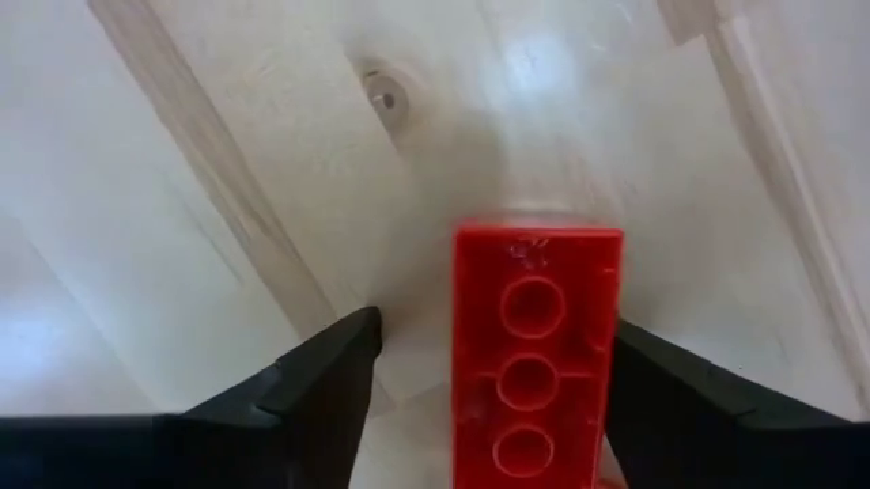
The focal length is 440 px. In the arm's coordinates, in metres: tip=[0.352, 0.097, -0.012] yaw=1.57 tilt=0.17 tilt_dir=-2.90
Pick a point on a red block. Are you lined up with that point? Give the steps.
Red block: at (536, 272)
Where the gripper would land: (479, 325)
Gap right in the image ≈ 0.008 m
Gap up in the image ≈ 0.020 m
Image right, in the arm's axes = (cos(yaw), sin(yaw)) = (cos(1.57), sin(1.57)) = (0.001, 1.000)
Image up, in the arm's axes = (-sin(yaw), cos(yaw)) = (-1.000, 0.001)
Move = gap right × image right + gap up × image up = 0.008 × (0.001, 1.000) + 0.020 × (-1.000, 0.001) = (-0.020, 0.008) m
New position = tip + move = (0.352, 0.097) + (-0.020, 0.008) = (0.332, 0.105) m
Length of the move = √((-0.020)² + 0.008²) = 0.022 m
Lined up (within 0.02 m)? 0.022 ≥ 0.02, so no
